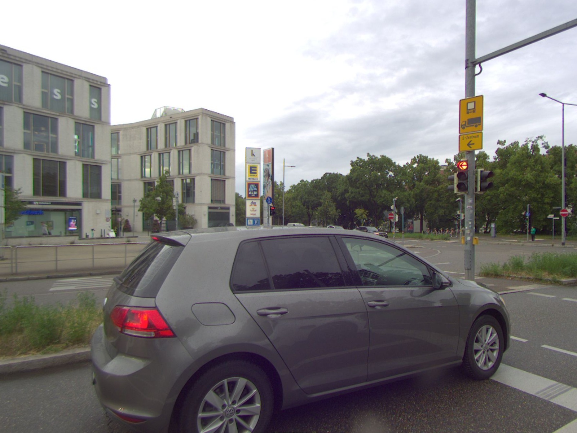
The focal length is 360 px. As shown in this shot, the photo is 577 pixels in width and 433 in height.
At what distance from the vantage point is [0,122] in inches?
1245

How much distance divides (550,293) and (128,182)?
58.1 metres

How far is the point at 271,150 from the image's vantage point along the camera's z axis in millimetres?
39254

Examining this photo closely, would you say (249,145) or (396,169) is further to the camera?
(396,169)

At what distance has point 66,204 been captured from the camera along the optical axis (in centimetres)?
3533

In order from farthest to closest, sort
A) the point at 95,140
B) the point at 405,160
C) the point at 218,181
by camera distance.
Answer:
the point at 405,160 → the point at 218,181 → the point at 95,140

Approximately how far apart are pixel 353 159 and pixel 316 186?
49.1 ft

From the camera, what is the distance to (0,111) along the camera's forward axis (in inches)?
1245

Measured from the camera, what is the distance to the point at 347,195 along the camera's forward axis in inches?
2392

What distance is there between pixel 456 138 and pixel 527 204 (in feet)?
151

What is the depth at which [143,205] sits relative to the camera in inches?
810

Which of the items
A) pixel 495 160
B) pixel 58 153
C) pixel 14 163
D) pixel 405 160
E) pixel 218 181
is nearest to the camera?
pixel 14 163

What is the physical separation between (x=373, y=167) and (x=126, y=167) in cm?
4093

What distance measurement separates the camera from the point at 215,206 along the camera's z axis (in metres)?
50.5

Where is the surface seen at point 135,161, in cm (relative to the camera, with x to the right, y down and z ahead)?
(-2370, -822, 5568)

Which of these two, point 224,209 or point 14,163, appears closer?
point 14,163

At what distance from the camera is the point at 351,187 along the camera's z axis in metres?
60.6

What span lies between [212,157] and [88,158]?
55.0 feet

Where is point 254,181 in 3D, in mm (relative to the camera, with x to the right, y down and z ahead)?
(-3705, -3739, 39601)

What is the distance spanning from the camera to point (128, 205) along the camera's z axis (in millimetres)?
56536

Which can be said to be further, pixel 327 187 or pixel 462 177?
pixel 327 187

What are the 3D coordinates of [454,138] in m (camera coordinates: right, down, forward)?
(4.48, -2.03, 9.51)

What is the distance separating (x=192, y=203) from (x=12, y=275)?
38521 mm
